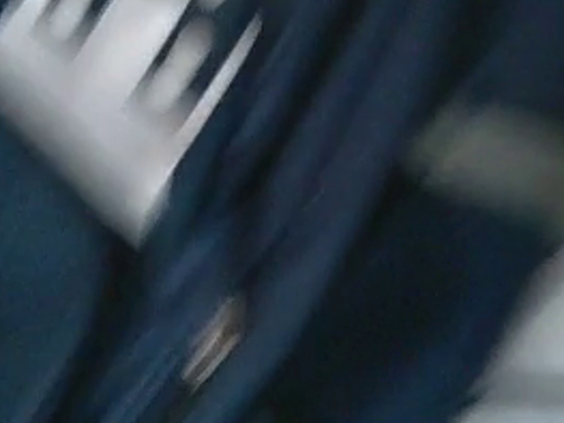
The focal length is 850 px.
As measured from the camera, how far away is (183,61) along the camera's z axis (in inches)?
9.48

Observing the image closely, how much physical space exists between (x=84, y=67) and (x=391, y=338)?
0.132m

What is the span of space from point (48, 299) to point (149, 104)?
6.1cm

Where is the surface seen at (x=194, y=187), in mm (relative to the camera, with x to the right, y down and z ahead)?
(-23, -6, 224)

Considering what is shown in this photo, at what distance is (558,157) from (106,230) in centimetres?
12.0

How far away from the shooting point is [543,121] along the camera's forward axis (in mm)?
186

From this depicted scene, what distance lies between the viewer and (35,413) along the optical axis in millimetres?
224

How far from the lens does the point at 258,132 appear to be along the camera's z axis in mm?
217

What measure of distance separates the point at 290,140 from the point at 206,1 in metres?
0.056

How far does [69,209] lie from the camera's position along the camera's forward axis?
241mm

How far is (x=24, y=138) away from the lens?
0.866 ft

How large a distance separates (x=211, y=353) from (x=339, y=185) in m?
0.054

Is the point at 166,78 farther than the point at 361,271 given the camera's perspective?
Yes

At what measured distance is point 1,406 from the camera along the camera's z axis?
8.93 inches

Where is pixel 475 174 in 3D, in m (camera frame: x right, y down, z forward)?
(0.043, -0.008, 0.188)

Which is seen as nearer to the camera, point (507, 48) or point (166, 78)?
point (507, 48)

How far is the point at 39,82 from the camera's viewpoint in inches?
10.71

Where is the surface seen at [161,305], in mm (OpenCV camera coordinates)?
(-31, 24, 220)

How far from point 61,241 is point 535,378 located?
0.134m

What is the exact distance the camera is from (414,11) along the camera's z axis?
0.208 metres
